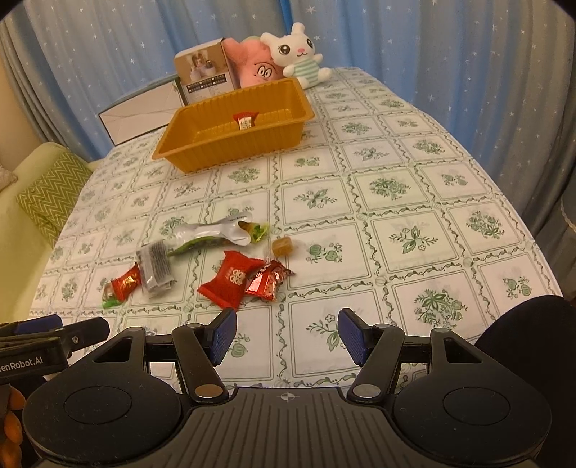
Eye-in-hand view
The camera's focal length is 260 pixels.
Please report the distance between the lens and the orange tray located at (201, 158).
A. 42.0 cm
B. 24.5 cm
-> A
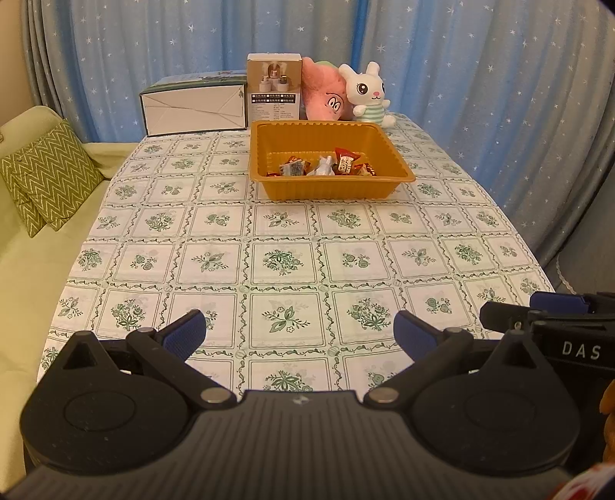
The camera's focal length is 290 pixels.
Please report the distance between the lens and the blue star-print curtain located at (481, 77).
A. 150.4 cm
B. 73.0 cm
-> B
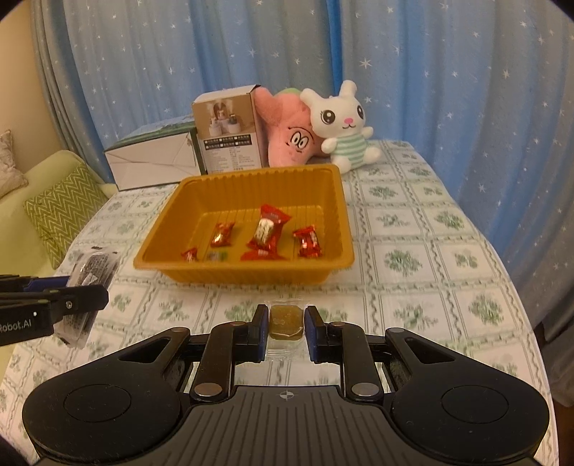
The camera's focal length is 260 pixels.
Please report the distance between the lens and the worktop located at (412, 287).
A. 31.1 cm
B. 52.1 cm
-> A
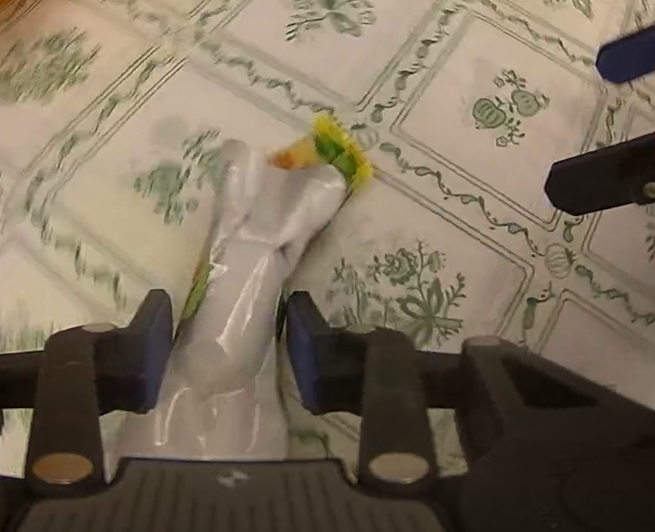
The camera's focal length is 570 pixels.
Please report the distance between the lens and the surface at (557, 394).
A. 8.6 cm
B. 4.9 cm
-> A
